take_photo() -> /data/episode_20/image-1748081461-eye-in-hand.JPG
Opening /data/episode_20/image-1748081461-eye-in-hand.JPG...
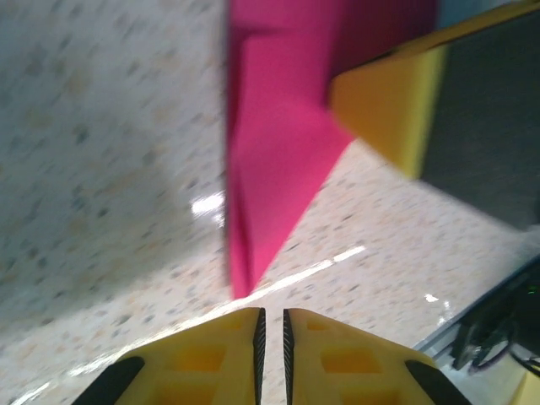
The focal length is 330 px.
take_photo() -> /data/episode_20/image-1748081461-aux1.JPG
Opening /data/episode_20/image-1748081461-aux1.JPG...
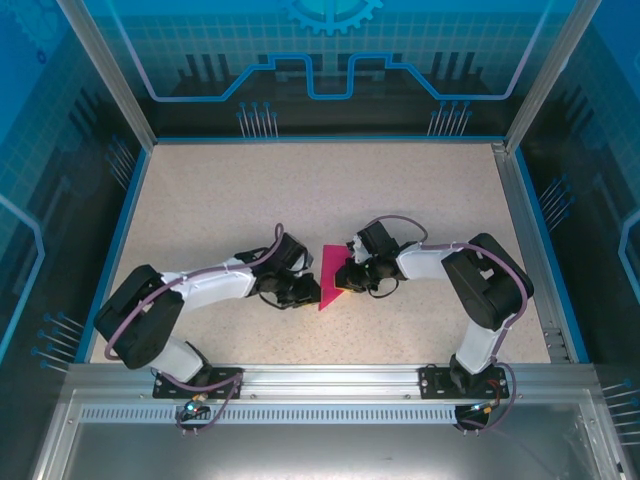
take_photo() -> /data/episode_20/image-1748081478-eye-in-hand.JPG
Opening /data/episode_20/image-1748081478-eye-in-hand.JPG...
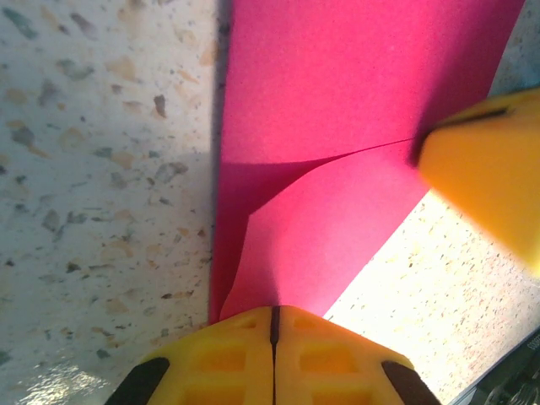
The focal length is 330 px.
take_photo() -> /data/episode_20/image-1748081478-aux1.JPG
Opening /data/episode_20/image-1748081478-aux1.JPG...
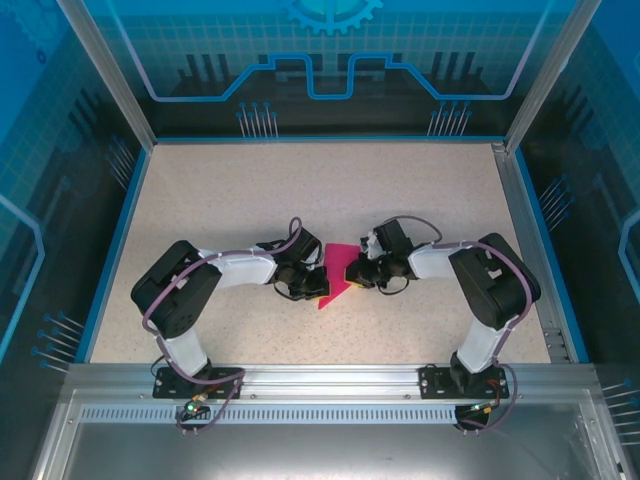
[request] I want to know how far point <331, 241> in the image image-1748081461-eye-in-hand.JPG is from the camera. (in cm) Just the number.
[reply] 14.9
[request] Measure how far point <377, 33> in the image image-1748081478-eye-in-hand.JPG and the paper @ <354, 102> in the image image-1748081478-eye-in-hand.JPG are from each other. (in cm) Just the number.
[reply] 1.5
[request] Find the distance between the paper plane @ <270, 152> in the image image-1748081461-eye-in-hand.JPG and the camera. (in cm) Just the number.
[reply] 11.1
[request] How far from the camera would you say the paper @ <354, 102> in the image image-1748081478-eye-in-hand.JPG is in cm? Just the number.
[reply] 7.7
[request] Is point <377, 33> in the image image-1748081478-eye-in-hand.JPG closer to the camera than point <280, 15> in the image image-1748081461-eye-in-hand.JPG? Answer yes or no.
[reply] yes
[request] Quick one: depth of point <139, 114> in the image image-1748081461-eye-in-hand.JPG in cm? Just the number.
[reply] 8.4
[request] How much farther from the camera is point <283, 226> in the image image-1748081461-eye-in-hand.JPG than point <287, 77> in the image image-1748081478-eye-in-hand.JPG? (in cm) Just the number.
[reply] 6.1
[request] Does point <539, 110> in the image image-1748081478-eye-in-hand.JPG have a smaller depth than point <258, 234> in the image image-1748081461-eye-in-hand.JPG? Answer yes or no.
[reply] yes
